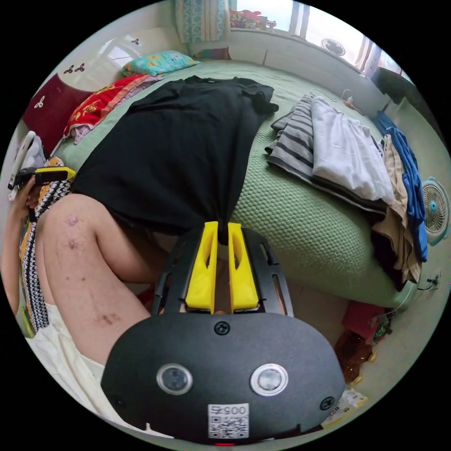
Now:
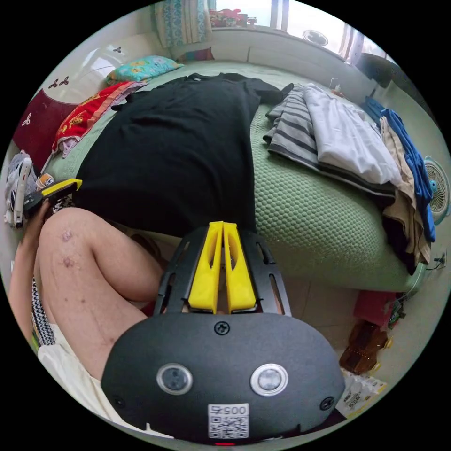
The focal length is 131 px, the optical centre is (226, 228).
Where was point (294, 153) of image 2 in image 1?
[291, 165]
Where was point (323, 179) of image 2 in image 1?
[315, 191]
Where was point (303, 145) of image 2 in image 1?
[300, 159]
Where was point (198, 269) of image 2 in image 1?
moved
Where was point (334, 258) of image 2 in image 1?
[317, 264]
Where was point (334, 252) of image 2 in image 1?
[318, 258]
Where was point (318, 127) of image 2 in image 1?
[318, 142]
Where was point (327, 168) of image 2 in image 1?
[321, 181]
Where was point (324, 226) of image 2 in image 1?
[310, 234]
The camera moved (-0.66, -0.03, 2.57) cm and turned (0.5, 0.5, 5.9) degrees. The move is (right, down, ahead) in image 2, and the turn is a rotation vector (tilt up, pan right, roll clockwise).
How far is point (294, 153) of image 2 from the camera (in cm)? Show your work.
Same point in image 1: (291, 165)
Lens distortion: too large to triangulate
Depth by eye ≈ 15.3 cm
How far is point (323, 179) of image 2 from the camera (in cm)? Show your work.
Same point in image 1: (315, 191)
Lens distortion: too large to triangulate
Depth by eye ≈ 15.0 cm
